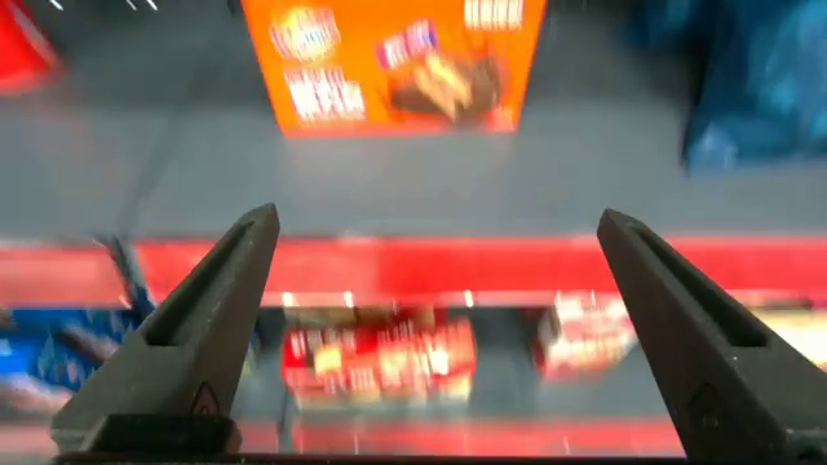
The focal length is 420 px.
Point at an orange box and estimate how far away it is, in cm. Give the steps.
Pixel: (380, 66)
Edge pixels: (261, 67), (530, 67)
Size in the image = 530 - 261 = 269 px
Real size: about 17.3 cm
Distance = focal length * real size / size in the image = 420 * 17.3 / 269 = 27.0 cm
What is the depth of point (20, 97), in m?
0.339
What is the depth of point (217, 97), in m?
0.337
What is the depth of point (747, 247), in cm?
24.7
